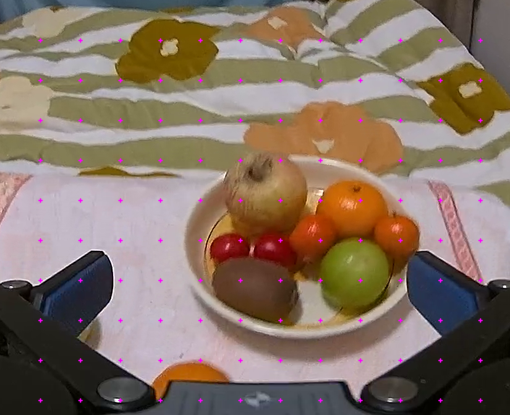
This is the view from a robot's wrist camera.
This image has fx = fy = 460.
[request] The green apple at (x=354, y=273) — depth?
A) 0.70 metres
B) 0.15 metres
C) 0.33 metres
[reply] C)
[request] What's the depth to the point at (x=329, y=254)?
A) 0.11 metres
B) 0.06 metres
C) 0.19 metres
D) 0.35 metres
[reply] D)
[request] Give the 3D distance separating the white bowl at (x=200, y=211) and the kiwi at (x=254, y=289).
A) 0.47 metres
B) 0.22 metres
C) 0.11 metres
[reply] C)
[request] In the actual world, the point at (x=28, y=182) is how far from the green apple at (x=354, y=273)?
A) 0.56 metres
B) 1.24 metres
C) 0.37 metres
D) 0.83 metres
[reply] C)
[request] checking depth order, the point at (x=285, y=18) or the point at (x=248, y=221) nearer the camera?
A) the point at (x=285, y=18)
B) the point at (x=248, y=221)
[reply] B)
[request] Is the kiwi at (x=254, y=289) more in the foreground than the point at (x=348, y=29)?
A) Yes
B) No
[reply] A)
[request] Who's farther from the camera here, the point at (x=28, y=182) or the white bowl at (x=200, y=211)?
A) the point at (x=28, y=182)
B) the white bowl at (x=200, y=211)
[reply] A)
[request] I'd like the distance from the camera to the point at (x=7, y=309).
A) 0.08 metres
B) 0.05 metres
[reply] A)
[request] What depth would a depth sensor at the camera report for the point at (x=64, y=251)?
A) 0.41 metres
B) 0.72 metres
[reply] A)
